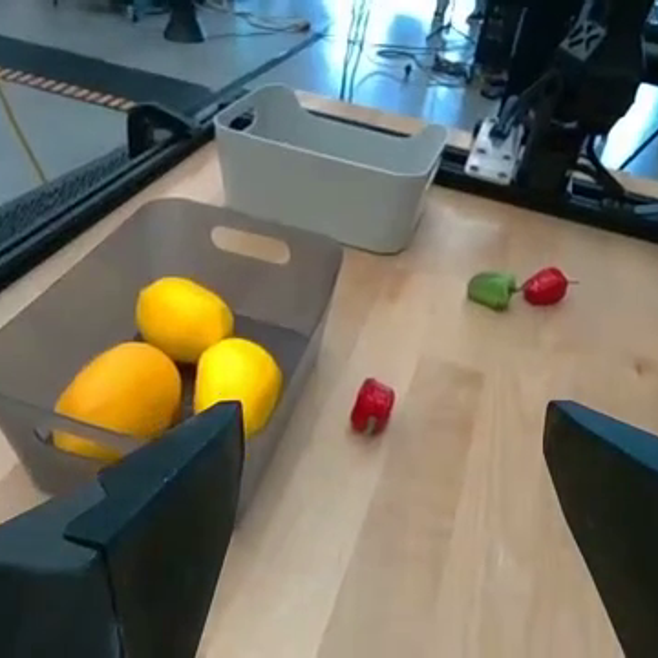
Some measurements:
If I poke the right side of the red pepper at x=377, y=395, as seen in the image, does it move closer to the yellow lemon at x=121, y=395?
yes
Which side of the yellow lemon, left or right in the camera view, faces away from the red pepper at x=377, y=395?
left
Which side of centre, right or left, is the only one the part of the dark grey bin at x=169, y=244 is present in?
left
